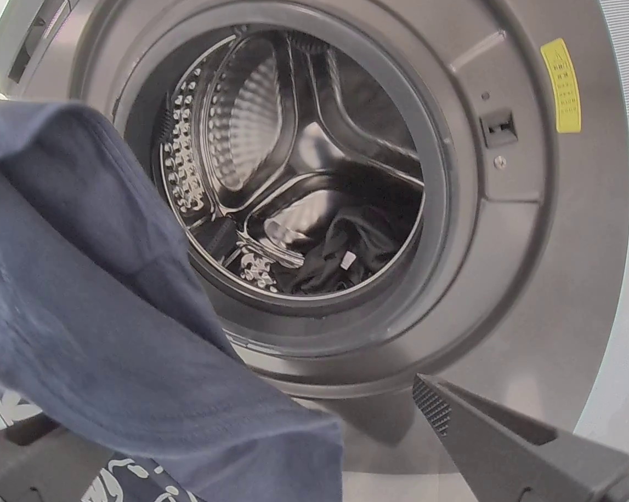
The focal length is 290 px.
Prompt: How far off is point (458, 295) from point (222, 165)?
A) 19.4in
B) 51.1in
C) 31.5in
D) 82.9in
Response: A) 19.4in

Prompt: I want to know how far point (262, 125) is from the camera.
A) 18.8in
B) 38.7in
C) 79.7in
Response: A) 18.8in

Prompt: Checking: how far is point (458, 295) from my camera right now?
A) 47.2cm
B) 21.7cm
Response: B) 21.7cm

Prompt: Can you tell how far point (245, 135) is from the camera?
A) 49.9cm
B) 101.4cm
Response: A) 49.9cm

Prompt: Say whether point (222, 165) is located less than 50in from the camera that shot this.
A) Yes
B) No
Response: A) Yes

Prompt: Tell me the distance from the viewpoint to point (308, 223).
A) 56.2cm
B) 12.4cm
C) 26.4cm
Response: A) 56.2cm

